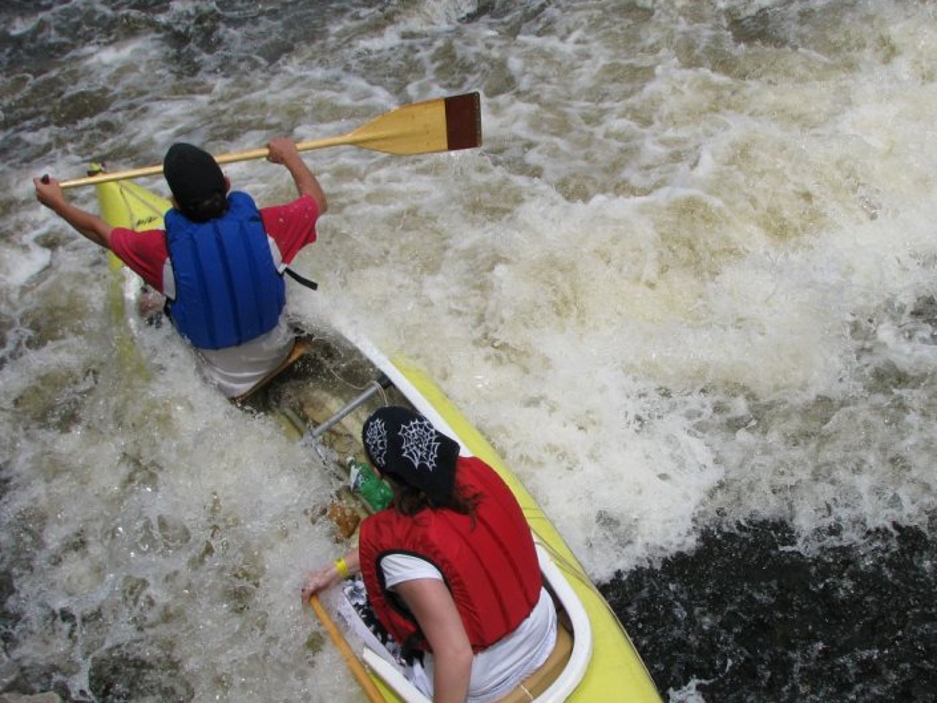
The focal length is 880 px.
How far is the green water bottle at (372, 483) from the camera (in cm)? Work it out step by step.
Edge pixels: (350, 464), (388, 507)
Real size ≈ 23.4 cm
Size in pixels = √((388 - 350)² + (507 - 464)²) = 57 px
Depth = focal length · real size / size in pixels = 880 · 23.4 / 57 = 361.3 cm
